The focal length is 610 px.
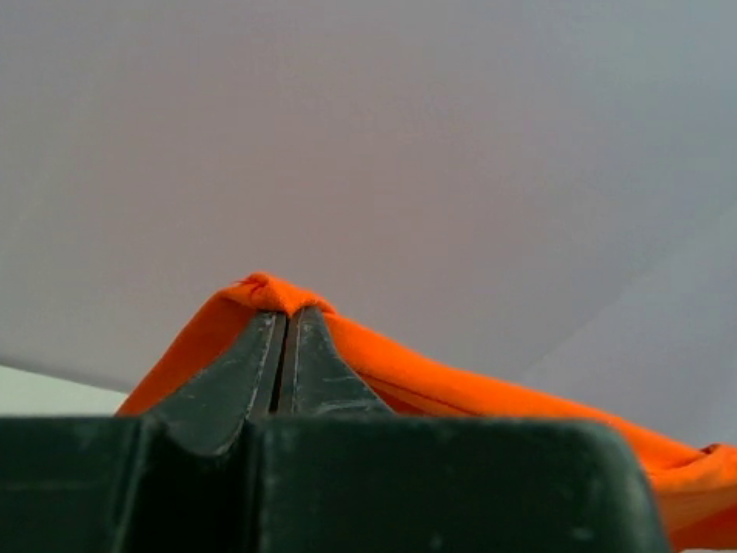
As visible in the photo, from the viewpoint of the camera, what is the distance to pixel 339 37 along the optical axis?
565 millimetres

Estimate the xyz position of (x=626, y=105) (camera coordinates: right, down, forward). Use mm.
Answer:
(300, -200, 725)

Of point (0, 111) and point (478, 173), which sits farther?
point (478, 173)

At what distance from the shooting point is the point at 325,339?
11.8 centimetres

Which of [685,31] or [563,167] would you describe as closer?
[685,31]

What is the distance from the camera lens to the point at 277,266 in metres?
0.751

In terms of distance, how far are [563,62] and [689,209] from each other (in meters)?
0.365

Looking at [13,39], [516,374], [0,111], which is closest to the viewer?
[13,39]

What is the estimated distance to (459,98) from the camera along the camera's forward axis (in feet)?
2.138

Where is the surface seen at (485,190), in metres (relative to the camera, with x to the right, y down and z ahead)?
(0.143, -0.106, 0.758)

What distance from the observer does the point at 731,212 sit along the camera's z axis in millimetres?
927

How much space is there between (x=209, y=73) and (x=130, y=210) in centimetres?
18.0

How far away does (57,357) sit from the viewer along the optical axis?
755 millimetres

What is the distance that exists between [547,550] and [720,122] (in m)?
0.892

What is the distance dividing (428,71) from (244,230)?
26.9cm

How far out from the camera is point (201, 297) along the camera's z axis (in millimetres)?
752

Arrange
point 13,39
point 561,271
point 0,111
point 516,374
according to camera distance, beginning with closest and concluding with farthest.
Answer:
point 13,39, point 0,111, point 561,271, point 516,374

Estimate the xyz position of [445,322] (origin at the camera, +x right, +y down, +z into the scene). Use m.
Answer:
(0.113, 0.067, 0.923)

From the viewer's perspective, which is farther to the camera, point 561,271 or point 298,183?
point 561,271

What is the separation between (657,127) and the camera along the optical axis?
2.503 ft

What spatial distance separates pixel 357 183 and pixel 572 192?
295 millimetres

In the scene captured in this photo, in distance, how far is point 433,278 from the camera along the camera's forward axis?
2.774 feet

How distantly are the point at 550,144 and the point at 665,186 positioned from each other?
0.213m
